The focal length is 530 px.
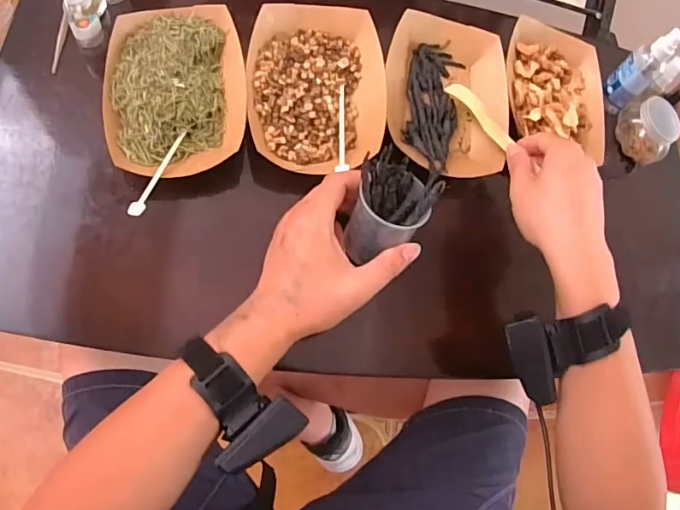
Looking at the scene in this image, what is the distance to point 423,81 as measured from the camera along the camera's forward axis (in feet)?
1.584

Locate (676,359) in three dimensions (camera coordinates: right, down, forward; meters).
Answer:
(0.363, 0.116, 0.470)

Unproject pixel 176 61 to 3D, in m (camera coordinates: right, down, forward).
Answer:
(-0.136, -0.165, 0.409)

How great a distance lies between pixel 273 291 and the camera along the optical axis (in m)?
0.375

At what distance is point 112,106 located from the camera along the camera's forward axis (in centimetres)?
40.0

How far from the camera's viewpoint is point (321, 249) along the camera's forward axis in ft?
1.203

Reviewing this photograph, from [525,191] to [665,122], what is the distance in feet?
0.806

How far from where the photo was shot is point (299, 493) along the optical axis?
2.764 feet

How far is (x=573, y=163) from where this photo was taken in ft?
1.199

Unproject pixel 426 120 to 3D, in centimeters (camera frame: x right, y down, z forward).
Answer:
(8.3, -12.3, 47.3)

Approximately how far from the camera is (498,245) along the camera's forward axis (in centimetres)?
51.4

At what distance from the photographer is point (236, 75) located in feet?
1.424

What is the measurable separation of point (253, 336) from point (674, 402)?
3.368 ft

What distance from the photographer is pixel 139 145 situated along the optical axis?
1.313ft
